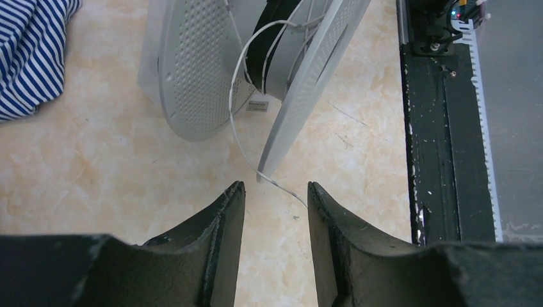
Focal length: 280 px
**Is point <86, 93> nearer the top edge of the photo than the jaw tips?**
Yes

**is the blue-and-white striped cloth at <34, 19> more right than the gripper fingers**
No

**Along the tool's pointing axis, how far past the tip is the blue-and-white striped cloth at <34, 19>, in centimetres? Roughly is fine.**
29 centimetres

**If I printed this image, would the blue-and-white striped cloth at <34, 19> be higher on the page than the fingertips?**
Yes

